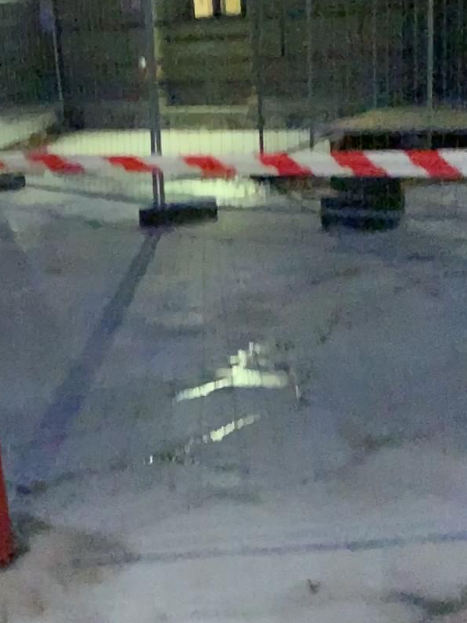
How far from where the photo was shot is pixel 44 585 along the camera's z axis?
11.3ft

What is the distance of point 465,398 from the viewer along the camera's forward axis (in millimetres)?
5016

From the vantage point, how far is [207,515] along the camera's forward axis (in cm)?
392

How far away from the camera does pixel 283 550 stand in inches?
143
